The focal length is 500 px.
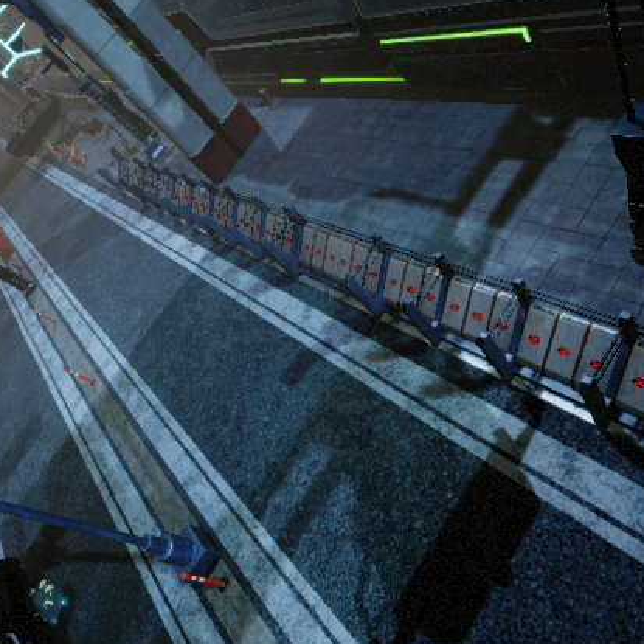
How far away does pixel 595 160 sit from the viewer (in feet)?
27.1

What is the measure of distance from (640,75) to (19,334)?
1837cm

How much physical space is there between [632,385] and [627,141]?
8.93ft

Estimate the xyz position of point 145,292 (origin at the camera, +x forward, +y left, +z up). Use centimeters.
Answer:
(1349, 501, 86)

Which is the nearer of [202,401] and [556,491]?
[556,491]

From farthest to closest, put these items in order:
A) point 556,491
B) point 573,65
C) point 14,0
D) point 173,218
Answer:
point 173,218, point 14,0, point 573,65, point 556,491

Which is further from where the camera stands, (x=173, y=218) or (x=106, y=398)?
(x=173, y=218)

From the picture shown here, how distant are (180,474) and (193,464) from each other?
0.34m

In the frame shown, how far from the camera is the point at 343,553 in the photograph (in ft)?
24.7

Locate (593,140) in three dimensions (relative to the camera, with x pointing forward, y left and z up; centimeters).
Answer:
(844, -440, 303)

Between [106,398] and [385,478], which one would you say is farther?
[106,398]

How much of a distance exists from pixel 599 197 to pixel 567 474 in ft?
13.6

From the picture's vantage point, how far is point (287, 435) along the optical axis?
350 inches

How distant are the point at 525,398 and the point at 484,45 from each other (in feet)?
20.6

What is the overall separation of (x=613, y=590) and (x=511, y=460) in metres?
1.56

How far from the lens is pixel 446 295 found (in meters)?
7.80

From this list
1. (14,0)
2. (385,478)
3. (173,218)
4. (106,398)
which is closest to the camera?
(385,478)

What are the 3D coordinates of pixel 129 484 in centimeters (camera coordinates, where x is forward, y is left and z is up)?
(1037, 404, -333)

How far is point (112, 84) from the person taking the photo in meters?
29.2

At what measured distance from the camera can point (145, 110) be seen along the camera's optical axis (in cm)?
1194

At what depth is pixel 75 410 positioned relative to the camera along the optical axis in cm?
1259

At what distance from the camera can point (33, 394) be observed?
14086 millimetres

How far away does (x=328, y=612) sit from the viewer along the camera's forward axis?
23.9 feet
